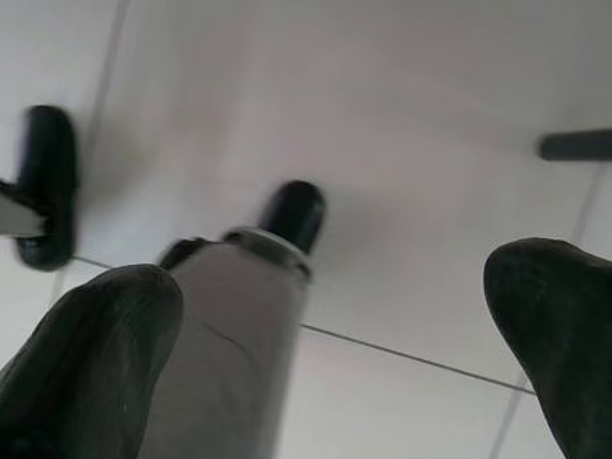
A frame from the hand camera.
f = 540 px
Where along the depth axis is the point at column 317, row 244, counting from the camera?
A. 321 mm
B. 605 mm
B
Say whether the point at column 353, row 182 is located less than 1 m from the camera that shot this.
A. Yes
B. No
A
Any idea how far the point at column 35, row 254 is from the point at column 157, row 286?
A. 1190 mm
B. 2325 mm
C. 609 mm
C
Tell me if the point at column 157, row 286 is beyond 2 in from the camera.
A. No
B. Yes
B
